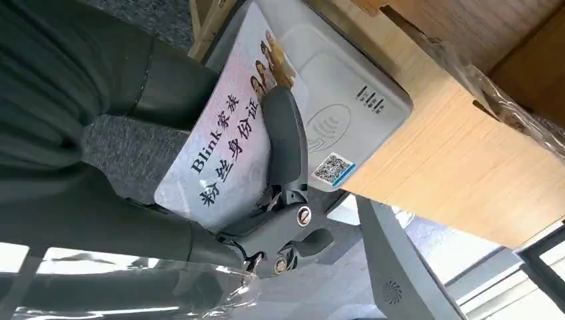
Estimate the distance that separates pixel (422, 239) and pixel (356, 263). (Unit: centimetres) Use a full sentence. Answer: The actual distance between pixel (422, 239) and pixel (356, 263) is close to 52.8 centimetres.
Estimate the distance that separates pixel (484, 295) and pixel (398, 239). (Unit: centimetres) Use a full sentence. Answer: The actual distance between pixel (484, 295) and pixel (398, 239) is close to 266.9 centimetres.
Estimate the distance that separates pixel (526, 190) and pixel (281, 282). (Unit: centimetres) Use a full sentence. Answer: The actual distance between pixel (526, 190) and pixel (281, 282) is close to 179.5 centimetres.
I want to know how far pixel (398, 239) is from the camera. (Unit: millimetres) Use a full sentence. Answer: The distance between the lens and pixel (398, 239) is 1311 millimetres.
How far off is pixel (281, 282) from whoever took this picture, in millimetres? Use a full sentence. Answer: Pixel (281, 282) is at a depth of 1950 millimetres.
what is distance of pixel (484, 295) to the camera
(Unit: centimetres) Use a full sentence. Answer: The distance between the lens and pixel (484, 295) is 309.1 centimetres.
